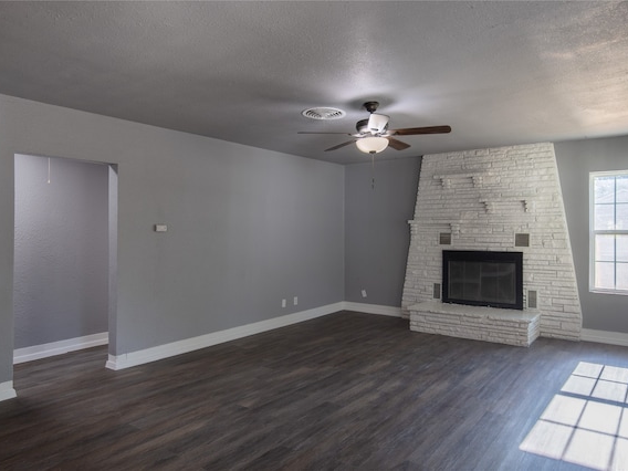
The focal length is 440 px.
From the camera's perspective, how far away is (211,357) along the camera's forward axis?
16.3 feet

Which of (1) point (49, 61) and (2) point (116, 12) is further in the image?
(1) point (49, 61)

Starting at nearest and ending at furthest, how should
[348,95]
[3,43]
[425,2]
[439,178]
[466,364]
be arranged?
[425,2], [3,43], [348,95], [466,364], [439,178]

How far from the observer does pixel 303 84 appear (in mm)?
3466

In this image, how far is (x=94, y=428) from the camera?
323cm

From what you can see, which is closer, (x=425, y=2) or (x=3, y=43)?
(x=425, y=2)

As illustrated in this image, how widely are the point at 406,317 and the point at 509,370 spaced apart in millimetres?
2663

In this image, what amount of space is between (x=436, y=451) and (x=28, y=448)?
2694mm

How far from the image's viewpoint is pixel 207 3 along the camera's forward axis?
226 cm

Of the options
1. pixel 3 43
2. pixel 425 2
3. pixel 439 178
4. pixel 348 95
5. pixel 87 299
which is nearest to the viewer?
pixel 425 2

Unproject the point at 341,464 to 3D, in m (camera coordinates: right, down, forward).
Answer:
(0.17, 1.41, 2.68)

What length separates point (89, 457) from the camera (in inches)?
111

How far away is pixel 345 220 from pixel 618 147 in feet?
13.8

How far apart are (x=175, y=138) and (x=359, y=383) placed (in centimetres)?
341

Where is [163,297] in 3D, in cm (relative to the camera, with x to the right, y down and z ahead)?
(-171, 71, 500)

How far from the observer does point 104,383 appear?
4.20 m

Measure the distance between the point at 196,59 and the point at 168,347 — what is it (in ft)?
11.0

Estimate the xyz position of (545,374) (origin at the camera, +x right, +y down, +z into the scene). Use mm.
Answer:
(2324, 1391, 4322)

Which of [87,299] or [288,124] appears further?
[87,299]

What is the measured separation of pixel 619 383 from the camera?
4.06 meters

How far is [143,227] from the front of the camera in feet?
15.8

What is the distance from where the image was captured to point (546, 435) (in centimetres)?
304

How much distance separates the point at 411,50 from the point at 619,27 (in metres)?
1.17
